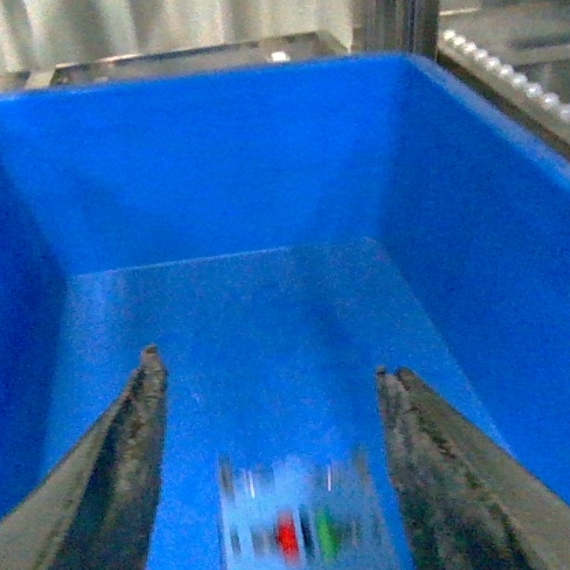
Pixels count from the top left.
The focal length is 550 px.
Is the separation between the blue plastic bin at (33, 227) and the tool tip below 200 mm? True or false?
False.

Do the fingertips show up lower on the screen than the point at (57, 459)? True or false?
False.

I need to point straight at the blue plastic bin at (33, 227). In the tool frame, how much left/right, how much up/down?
Left 168 mm and down 126 mm.

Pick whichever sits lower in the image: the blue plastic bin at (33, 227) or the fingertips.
The fingertips.

